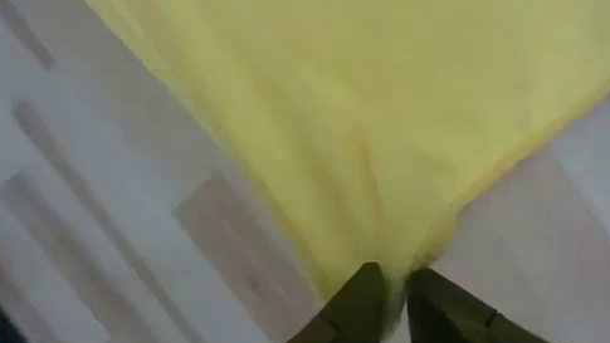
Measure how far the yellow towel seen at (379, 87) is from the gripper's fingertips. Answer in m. 0.103 m
